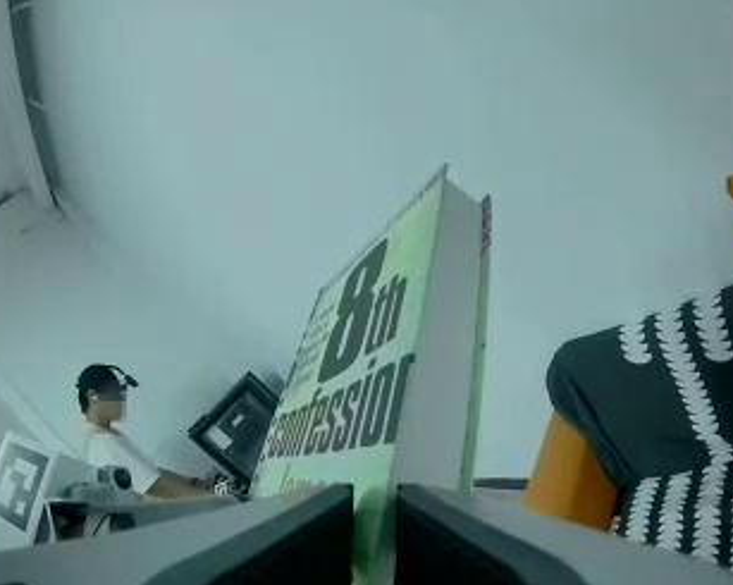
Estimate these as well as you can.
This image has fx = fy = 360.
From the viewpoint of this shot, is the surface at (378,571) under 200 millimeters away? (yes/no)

yes

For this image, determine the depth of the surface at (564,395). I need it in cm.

approx. 63.3 centimeters

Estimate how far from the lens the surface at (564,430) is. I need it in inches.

approx. 25.0 inches

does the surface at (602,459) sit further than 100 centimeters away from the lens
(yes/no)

no

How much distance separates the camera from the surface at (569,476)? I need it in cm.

approx. 57.5 centimeters

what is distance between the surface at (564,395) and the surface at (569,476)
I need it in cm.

approx. 15.9 centimeters

